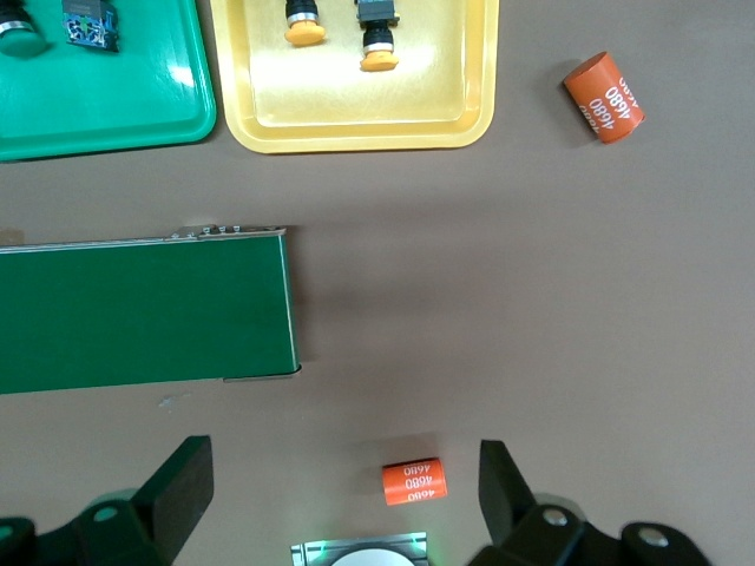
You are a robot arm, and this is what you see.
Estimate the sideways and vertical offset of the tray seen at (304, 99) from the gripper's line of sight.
left by 64 millimeters, up by 213 millimeters
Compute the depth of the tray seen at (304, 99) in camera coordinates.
~467 millimeters
